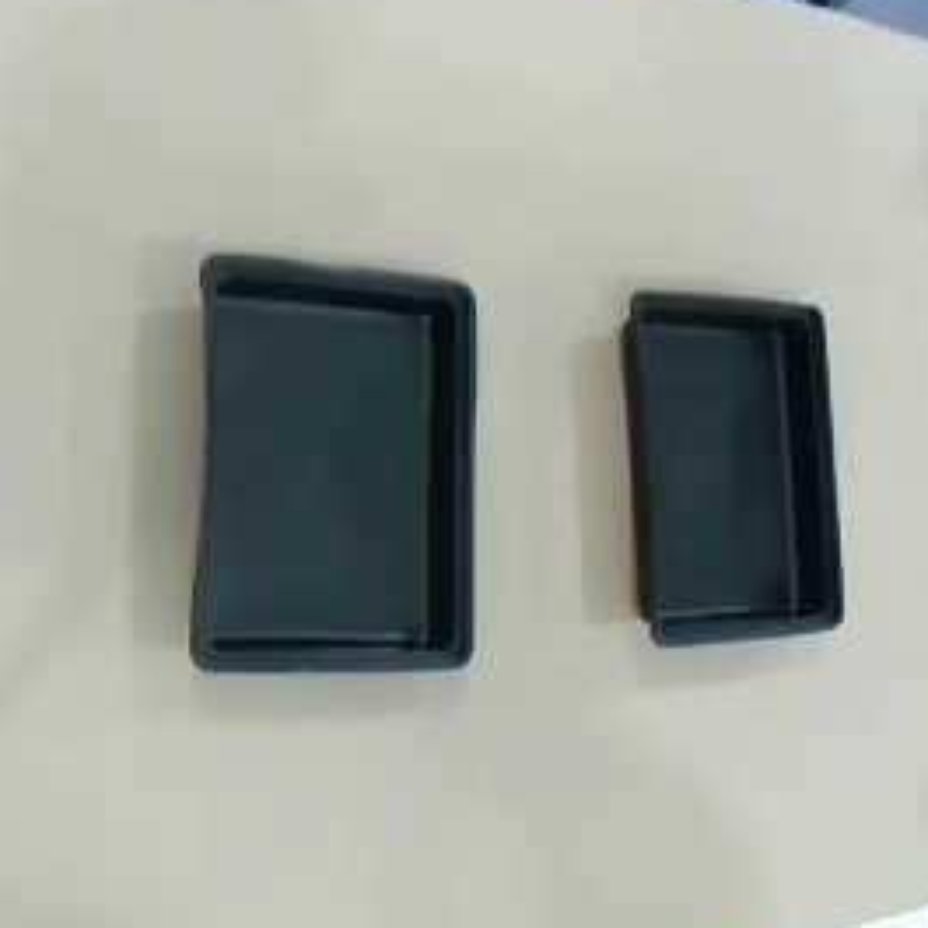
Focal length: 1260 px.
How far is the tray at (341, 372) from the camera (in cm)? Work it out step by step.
True span: about 18.8 cm
Opposite edges: (330, 672), (336, 269)
Apparent span = sqrt((336 - 330)^2 + (672 - 269)^2) = 403 px
Depth = focal length * true span / apparent span = 1260 * 18.8 / 403 = 58.8 cm
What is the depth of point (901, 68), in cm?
75.2
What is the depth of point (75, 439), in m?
0.565
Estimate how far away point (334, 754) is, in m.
0.611
